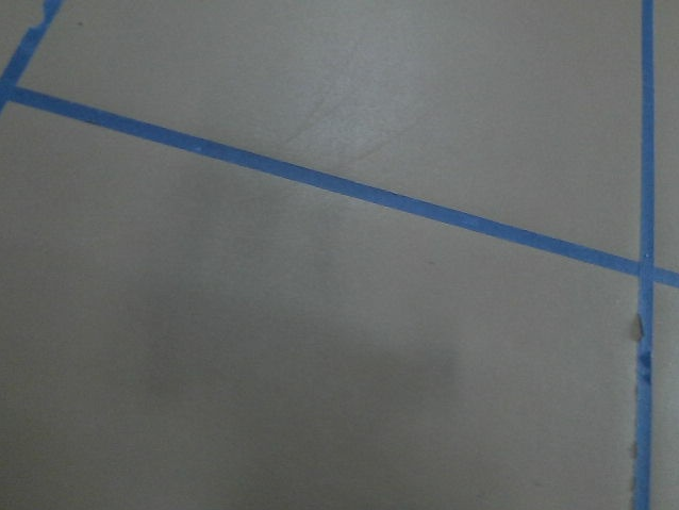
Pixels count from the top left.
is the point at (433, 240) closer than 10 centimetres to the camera No.
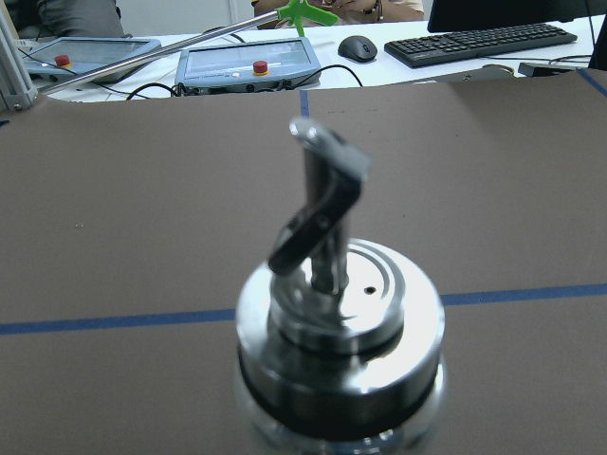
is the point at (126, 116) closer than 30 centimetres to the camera No.
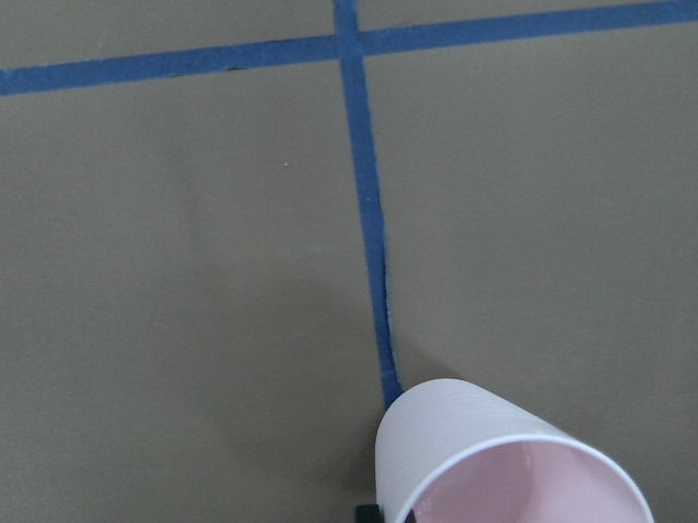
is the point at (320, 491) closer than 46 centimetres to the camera Yes.
